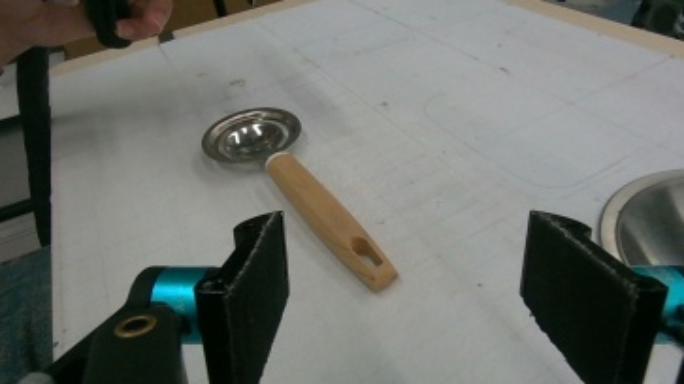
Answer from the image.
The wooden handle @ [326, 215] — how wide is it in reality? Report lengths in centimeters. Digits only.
2.0

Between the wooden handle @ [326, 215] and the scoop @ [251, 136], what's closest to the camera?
wooden handle

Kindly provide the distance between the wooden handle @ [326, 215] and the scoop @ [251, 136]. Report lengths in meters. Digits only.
0.129

